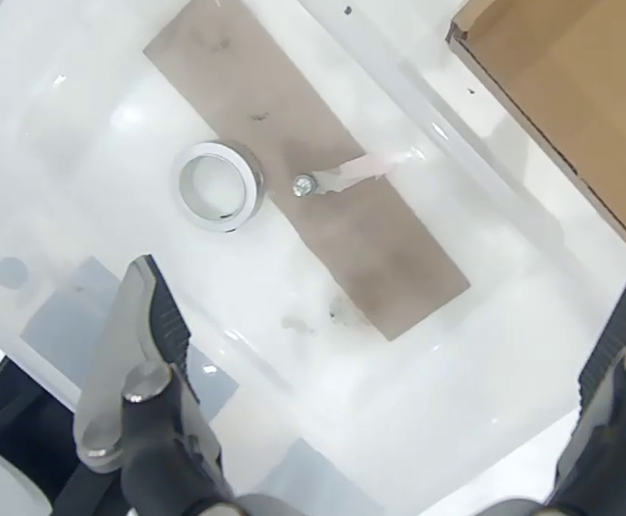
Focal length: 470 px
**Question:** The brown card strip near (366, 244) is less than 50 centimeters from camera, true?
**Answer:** yes

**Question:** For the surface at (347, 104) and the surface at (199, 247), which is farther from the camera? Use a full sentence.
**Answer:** When the surface at (347, 104) and the surface at (199, 247) are compared by camera distance, the farther is the surface at (199, 247).

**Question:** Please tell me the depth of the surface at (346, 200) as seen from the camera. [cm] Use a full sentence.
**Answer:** In this image, the depth of the surface at (346, 200) is roughly 26.1 centimeters.

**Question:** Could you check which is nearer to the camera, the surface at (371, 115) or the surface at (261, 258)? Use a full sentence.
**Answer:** Depth-wise, of the surface at (371, 115) and the surface at (261, 258), the nearer is the surface at (371, 115).

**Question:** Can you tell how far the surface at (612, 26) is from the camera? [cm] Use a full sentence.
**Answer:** The picture puts the surface at (612, 26) at a depth of 19.9 centimeters.

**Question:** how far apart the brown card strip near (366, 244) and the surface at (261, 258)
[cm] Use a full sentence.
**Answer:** The real-world distance between the brown card strip near (366, 244) and the surface at (261, 258) is approximately 6.4 centimeters.

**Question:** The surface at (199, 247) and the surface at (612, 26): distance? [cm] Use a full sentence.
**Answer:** The distance from the surface at (199, 247) to the surface at (612, 26) is 25.3 centimeters.

